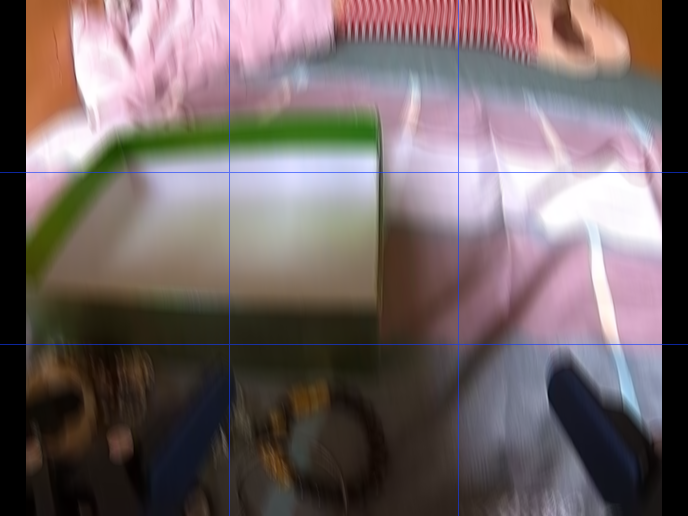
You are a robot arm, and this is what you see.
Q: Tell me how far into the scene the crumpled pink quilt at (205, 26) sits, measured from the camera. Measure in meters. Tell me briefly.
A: It's roughly 0.569 metres from the lens.
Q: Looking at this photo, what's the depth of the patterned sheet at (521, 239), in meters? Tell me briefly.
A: Estimated at 0.266 metres.
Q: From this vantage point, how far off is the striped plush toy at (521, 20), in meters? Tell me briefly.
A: Close to 0.733 metres.
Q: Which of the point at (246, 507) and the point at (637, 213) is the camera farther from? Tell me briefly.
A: That's the point at (637, 213).
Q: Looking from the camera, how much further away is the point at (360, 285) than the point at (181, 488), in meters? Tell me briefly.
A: The point at (360, 285) is farther by 0.189 metres.
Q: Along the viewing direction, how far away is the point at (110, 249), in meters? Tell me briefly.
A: Its depth is about 0.299 metres.
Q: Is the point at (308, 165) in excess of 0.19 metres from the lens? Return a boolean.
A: true
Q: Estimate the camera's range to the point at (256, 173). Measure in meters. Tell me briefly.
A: Depth: 0.341 metres.
